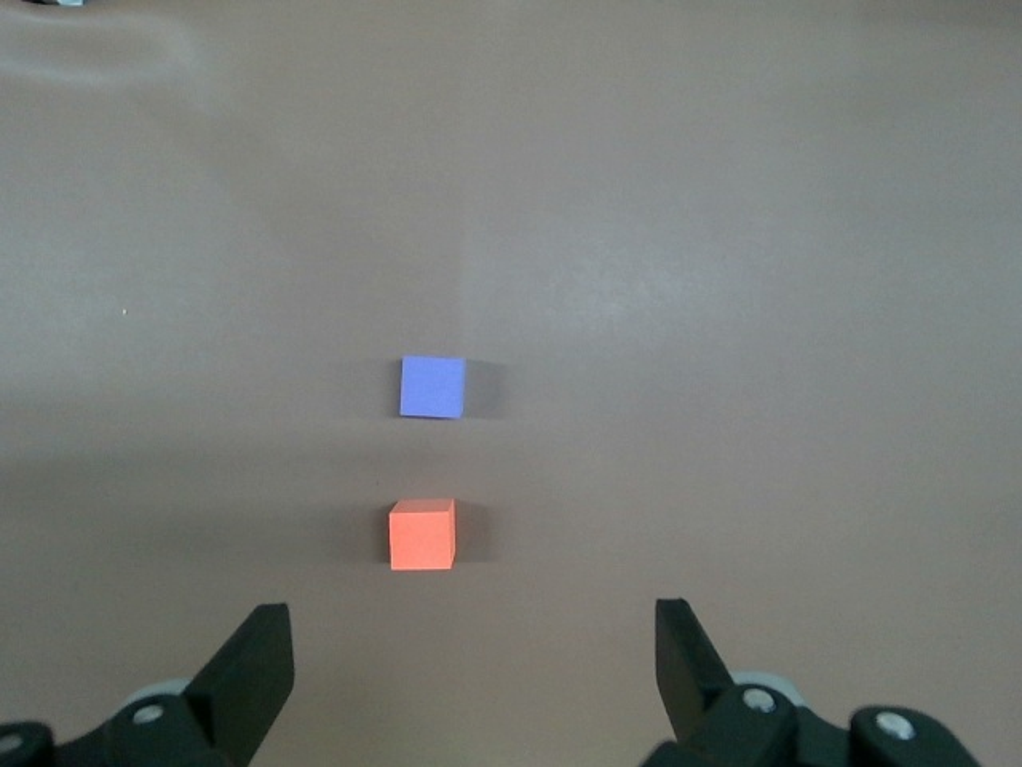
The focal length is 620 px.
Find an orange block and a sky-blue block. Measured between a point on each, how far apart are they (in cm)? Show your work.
Orange block: pixel (420, 520), depth ≈ 64.0 cm
Sky-blue block: pixel (431, 379), depth ≈ 62.7 cm
Difference in the image plane ≈ 14.6 cm
Depth difference = 64.0 - 62.7 = 1.3 cm
Straight-line distance = sqrt(difference in the image plane^2 + depth difference^2) = sqrt(14.6^2 + 1.3^2) = 14.7 cm
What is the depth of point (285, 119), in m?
0.667
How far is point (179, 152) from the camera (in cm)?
66.9
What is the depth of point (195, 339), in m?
0.684
